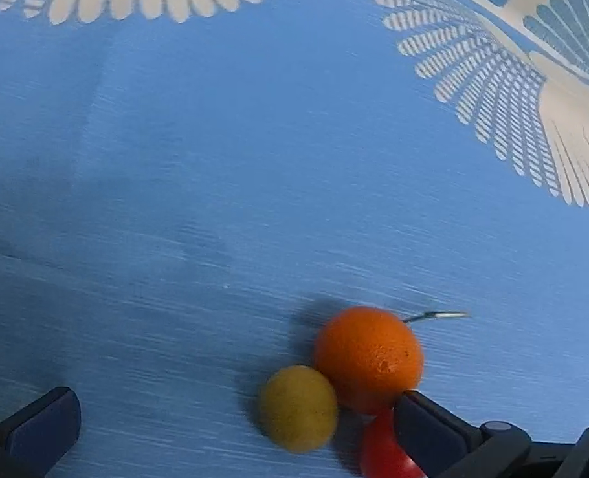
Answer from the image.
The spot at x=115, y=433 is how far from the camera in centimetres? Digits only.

13.6

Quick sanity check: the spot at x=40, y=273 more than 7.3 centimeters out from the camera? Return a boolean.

True

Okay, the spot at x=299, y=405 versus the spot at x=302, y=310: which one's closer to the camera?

spot at x=299, y=405

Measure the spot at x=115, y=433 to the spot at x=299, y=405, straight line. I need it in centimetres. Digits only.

6.0

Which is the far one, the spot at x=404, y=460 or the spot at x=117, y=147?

spot at x=117, y=147

